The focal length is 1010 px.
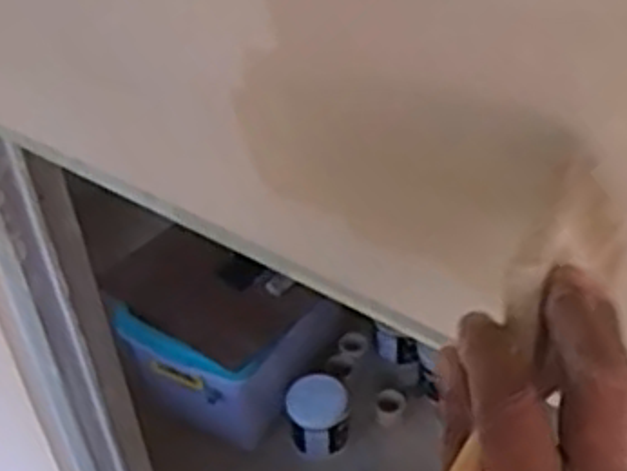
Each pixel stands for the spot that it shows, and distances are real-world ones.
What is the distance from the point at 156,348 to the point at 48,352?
1.83 m

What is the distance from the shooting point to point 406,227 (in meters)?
0.56

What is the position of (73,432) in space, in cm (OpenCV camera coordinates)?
(-26.9, 22.0, 112.9)

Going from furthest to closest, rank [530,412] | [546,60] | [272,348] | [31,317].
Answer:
1. [272,348]
2. [31,317]
3. [546,60]
4. [530,412]

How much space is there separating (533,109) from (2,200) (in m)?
0.58

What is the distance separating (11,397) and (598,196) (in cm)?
167.7

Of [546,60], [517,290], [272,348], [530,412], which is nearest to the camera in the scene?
[530,412]

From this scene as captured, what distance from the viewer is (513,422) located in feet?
1.07

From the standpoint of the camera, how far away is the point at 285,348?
9.492 ft

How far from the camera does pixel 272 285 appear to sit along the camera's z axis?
281.8 centimetres

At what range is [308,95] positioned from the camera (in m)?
0.54

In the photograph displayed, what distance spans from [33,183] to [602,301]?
669 mm

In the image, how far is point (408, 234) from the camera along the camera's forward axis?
0.56m

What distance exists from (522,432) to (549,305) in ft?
0.20

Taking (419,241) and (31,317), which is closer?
(419,241)

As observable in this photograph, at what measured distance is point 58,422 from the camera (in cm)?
111.9

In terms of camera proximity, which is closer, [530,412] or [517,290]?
[530,412]

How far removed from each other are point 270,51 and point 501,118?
0.13m

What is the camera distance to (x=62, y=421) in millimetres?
1120

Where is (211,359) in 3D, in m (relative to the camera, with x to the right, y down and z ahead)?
(-0.288, 0.349, 2.840)

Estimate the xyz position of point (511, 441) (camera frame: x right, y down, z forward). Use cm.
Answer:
(6.4, 6.7, 32.5)

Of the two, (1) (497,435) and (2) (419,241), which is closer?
(1) (497,435)

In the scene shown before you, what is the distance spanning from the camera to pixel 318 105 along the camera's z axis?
0.54 meters
